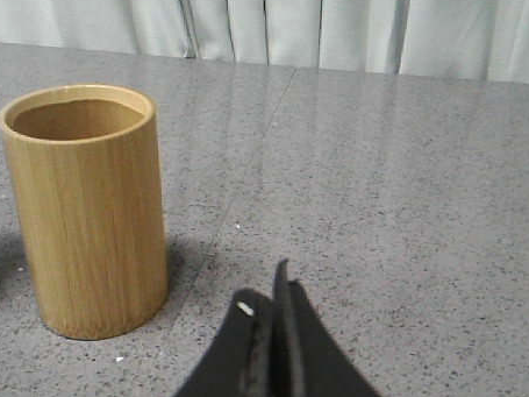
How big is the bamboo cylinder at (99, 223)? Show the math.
True span: about 15.1 cm
Edges: (70, 85), (123, 333)
Span in the image = sqrt((123 - 70)^2 + (333 - 85)^2) = 254 px
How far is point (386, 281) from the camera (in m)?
0.390
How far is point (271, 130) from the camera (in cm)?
60.5
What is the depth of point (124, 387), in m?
0.309
